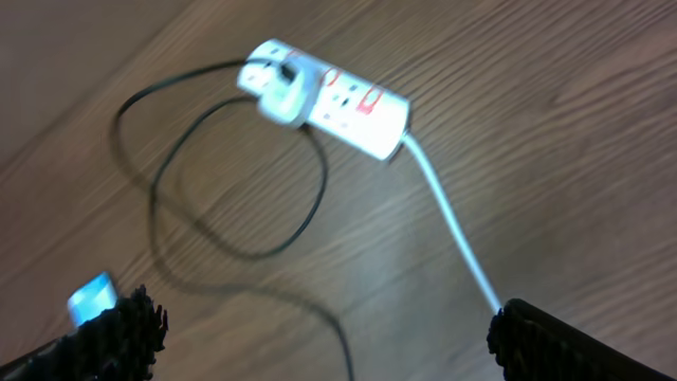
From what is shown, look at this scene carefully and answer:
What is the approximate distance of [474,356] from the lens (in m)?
0.34

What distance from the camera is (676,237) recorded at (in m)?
0.30

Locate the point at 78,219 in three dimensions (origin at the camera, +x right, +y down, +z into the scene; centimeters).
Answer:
(-37.4, 4.5, 49.6)

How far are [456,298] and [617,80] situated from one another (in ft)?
0.86

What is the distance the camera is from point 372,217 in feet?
1.24

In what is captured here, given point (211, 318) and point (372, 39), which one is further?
point (211, 318)

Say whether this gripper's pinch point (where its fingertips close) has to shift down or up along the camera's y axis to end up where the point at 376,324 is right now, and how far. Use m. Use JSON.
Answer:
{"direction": "down", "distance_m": 0.111}

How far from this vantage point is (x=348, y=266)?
38.3 centimetres

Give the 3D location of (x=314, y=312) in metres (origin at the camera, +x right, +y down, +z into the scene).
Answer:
(-0.023, 0.140, 0.389)

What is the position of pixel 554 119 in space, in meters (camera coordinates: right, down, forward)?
(0.218, -0.069, 0.338)

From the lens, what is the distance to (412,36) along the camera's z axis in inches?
15.05

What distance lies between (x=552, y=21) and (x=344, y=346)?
404 millimetres

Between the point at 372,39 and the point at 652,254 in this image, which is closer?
the point at 652,254

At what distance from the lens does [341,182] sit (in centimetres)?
39.2

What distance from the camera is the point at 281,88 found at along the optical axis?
35.5 cm

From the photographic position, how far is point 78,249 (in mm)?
493

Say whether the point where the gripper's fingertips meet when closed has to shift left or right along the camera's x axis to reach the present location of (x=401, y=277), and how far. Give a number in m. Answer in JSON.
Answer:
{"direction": "right", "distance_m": 0.071}

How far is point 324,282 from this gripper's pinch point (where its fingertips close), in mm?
303

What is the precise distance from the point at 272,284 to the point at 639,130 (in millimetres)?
405

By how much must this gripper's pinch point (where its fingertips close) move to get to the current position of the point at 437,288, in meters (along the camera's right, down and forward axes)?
(0.106, 0.068, 0.261)

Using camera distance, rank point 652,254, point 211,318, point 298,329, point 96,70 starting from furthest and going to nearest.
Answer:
point 96,70
point 211,318
point 298,329
point 652,254

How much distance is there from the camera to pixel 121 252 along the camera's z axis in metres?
0.47

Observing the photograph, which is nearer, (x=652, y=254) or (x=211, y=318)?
(x=652, y=254)

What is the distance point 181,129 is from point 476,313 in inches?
16.53

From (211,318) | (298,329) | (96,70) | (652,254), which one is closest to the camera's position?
(652,254)

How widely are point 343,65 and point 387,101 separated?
0.08m

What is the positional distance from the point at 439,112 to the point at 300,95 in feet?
0.49
